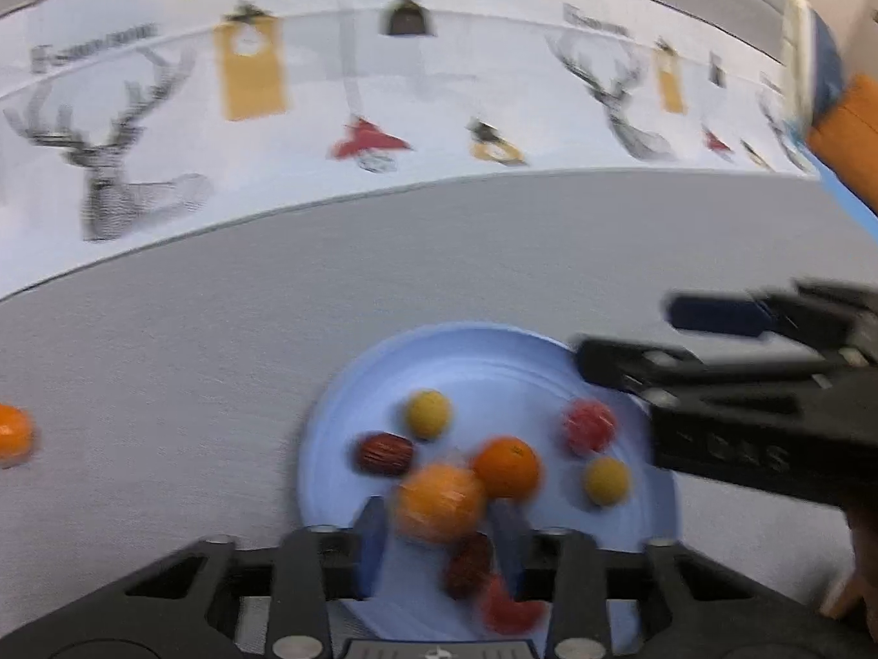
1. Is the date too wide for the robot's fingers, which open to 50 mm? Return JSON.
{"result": false}
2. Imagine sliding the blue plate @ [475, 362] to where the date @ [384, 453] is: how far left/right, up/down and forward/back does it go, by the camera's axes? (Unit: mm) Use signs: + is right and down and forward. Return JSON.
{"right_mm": -48, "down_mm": 48, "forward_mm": -52}
